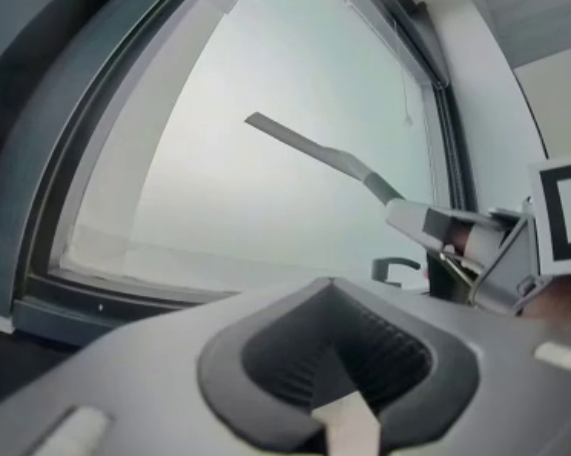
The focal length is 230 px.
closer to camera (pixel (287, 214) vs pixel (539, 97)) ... pixel (287, 214)
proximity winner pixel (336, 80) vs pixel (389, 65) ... pixel (336, 80)
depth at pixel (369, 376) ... 3.5 inches
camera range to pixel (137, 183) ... 7.6 inches
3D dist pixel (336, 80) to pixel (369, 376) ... 17.4 inches
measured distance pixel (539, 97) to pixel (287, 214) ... 34.6 inches
